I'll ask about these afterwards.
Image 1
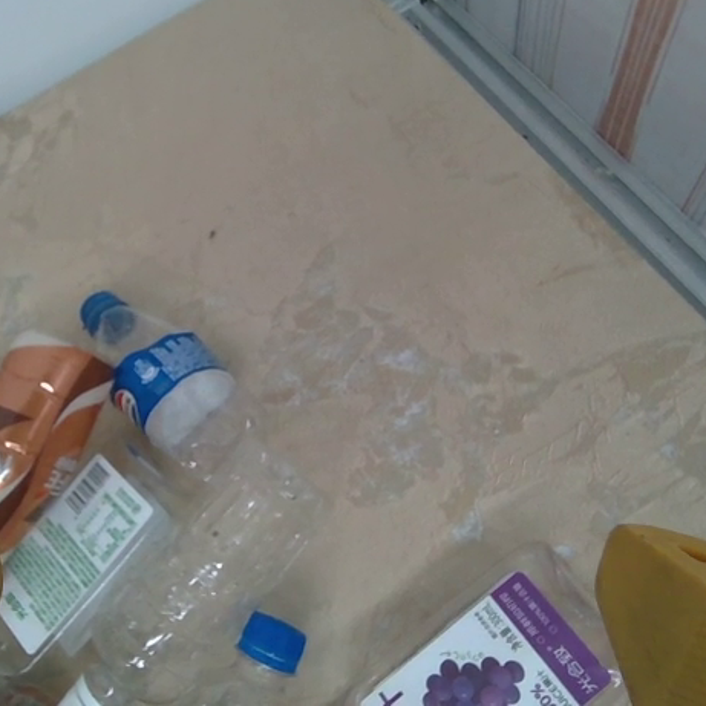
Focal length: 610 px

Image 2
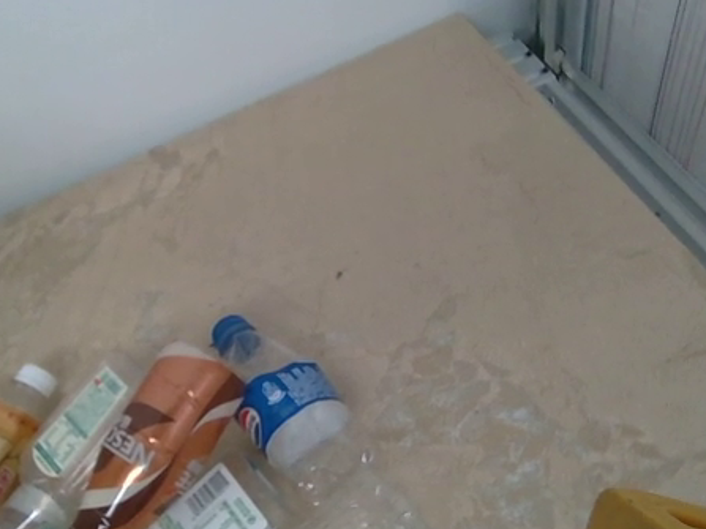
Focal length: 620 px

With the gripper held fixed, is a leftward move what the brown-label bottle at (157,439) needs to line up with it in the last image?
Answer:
No
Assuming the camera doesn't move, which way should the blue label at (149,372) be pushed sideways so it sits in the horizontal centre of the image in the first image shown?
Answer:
Right
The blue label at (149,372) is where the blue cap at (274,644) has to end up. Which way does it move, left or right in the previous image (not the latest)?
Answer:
Left
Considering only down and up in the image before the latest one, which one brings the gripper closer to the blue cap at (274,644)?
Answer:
Down
